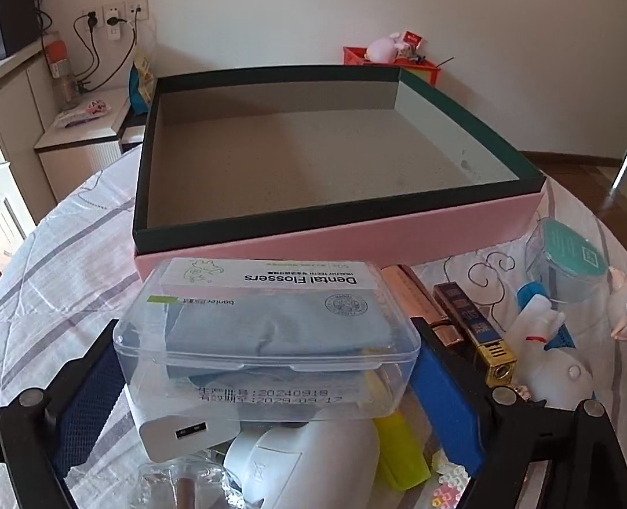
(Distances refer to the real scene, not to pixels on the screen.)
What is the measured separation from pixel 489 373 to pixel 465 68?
1.686 meters

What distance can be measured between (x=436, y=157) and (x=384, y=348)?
0.940 ft

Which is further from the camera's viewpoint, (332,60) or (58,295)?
(332,60)

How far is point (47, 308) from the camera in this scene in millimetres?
171

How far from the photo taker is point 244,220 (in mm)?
166

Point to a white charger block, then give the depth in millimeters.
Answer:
[185,434], 117 millimeters

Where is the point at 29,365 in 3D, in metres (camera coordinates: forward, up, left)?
(0.144, -0.066, 0.153)

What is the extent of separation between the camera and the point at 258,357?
0.284ft

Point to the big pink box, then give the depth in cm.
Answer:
(330, 231), 18.3 cm

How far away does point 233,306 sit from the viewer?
0.333 feet

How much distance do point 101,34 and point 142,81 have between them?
11.16 inches

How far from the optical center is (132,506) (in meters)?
0.111

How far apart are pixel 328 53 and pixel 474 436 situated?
1427mm

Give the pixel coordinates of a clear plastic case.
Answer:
(266, 324)

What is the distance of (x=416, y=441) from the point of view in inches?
5.43

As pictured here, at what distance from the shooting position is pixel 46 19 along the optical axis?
2.635ft

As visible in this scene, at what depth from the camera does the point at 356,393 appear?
9.6cm

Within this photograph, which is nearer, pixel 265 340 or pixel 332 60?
pixel 265 340

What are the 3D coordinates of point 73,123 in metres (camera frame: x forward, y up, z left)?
(0.892, 0.413, 0.757)

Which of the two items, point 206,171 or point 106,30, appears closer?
point 206,171

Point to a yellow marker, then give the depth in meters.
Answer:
[400, 457], 0.131 meters
